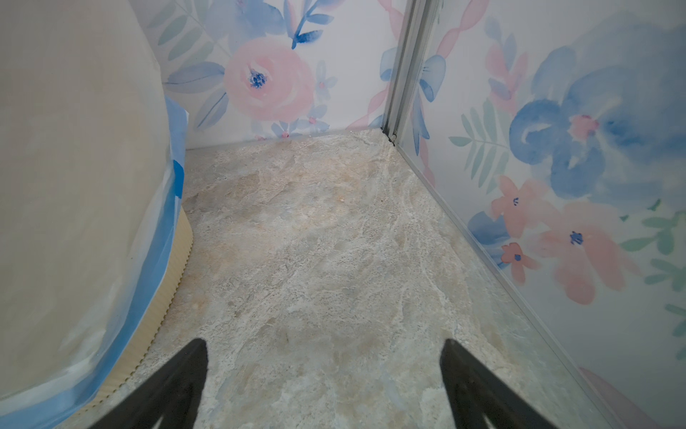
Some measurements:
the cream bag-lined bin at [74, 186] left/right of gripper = left
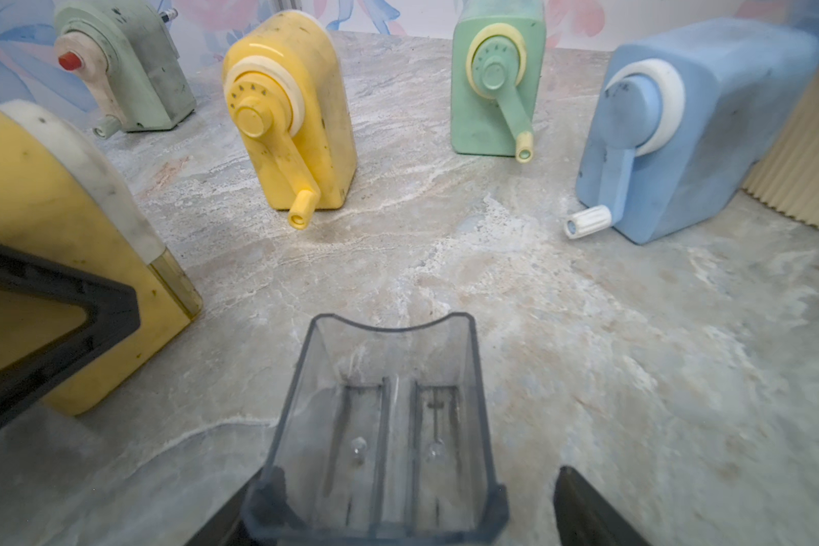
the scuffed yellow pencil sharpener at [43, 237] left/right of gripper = left
